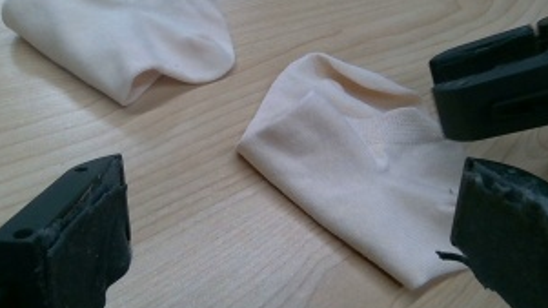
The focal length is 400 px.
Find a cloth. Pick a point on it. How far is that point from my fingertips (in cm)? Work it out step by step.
Where the fingertips would meet: at (285, 197), depth ≈ 11.4 cm
Cloth: at (126, 24), depth ≈ 18.6 cm
Forward = object depth − fingertip depth = 18.6 − 11.4 = 7.2 cm
Right of the fingertips ≈ -6.9 cm
Down from the fingertips ≈ -7.7 cm
Total distance = √(forward² + right² + down²) = √(7.2² + (-6.9)² + (-7.7)²) = 12.6 cm
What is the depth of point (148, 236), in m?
0.140
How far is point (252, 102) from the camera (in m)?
0.196
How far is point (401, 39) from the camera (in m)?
0.262
